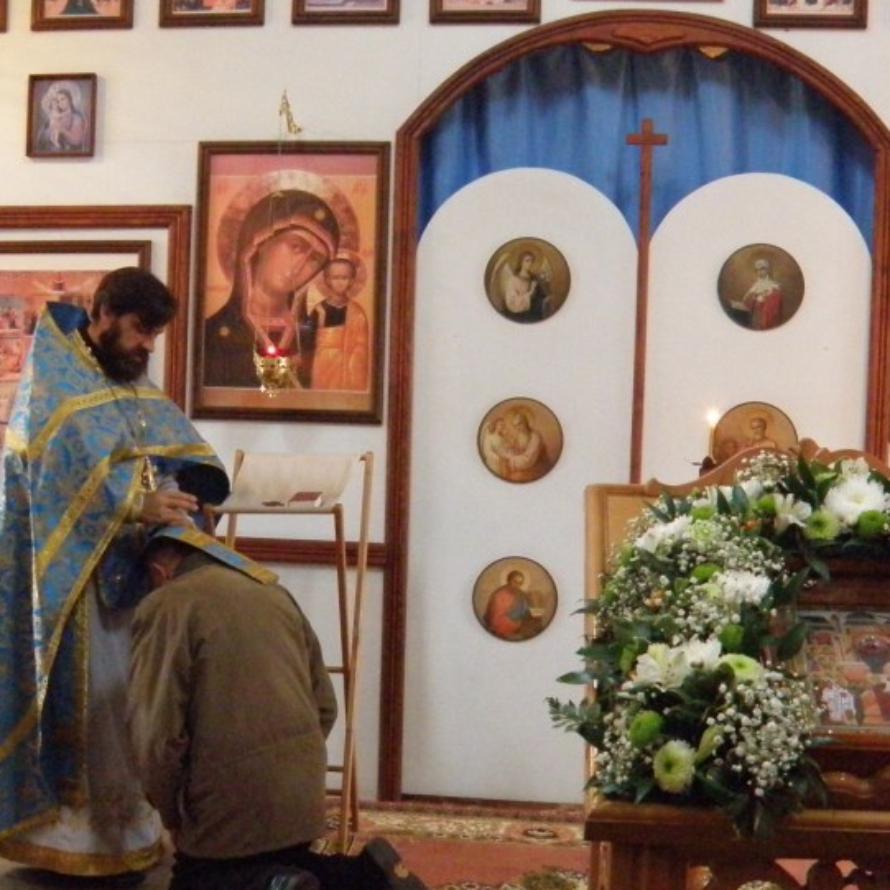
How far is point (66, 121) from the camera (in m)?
4.55
